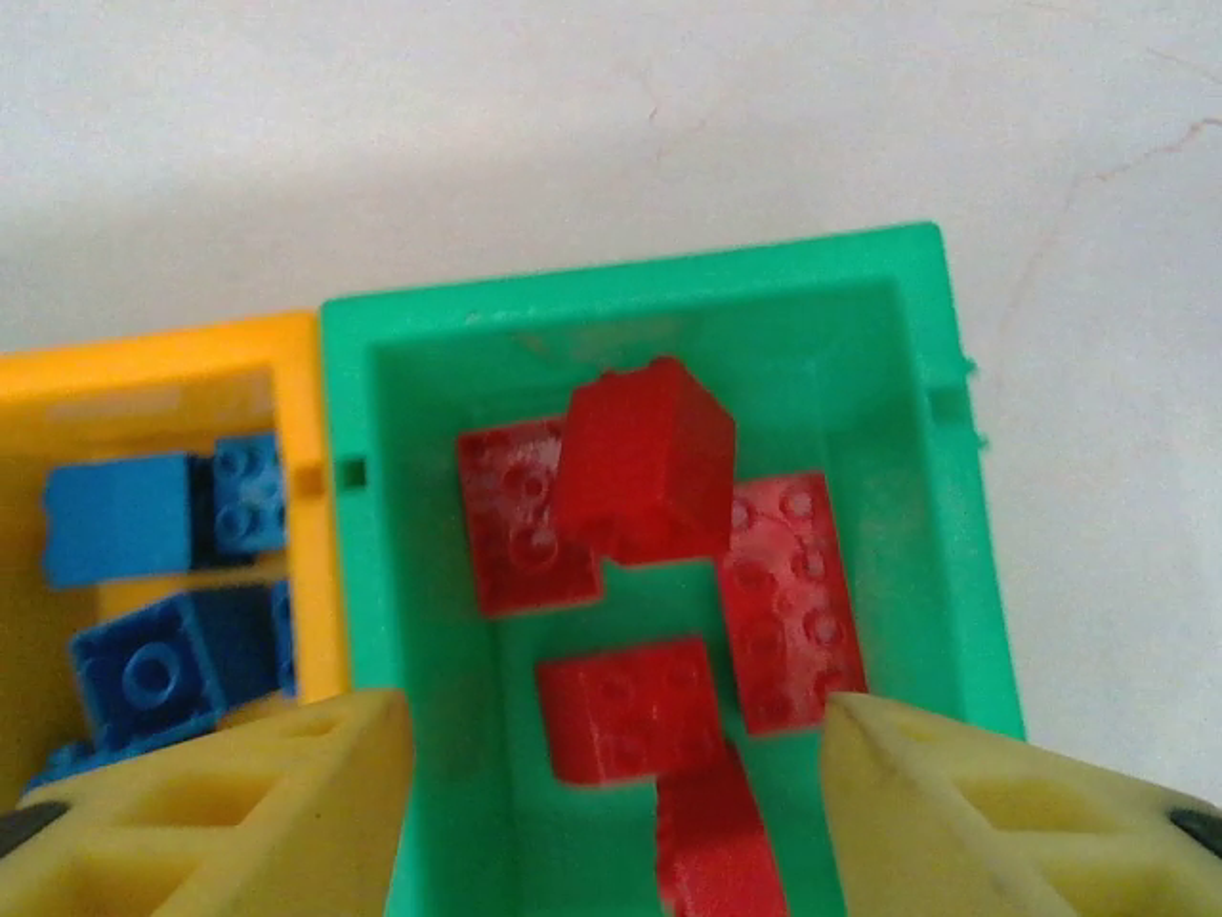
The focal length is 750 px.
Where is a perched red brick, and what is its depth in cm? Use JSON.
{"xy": [646, 459], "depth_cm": 16.5}
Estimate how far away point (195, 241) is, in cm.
23.5
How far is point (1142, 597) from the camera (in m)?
0.20
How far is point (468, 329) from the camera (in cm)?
14.2
